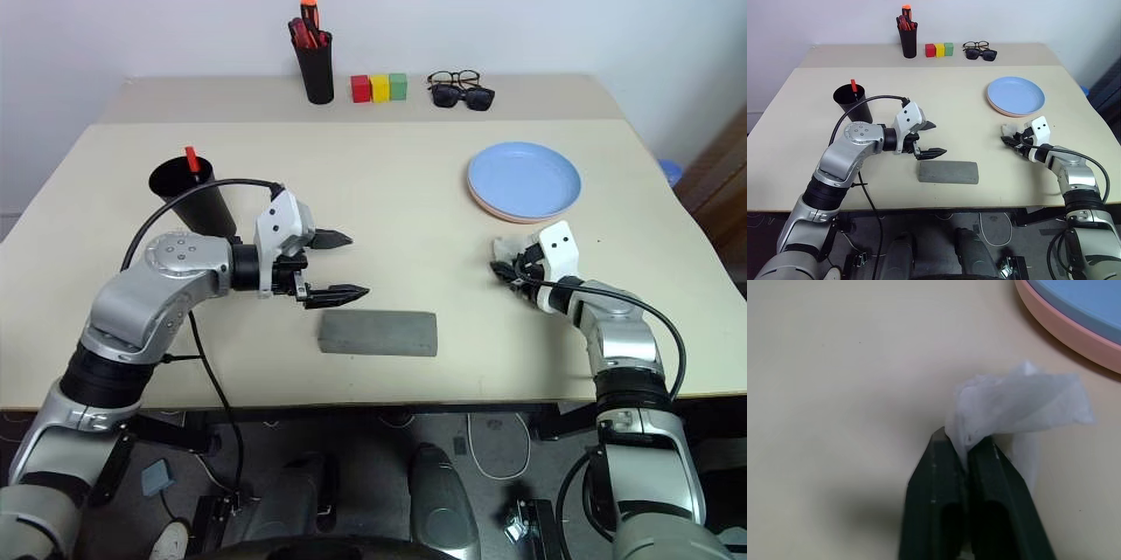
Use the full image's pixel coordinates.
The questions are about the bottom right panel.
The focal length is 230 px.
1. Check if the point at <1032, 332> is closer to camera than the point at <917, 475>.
no
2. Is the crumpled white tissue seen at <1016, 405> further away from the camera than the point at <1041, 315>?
no
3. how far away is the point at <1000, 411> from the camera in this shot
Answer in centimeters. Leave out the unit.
6.8
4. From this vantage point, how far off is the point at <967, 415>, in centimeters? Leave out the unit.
7.1
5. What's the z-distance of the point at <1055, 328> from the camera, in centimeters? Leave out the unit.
14.5
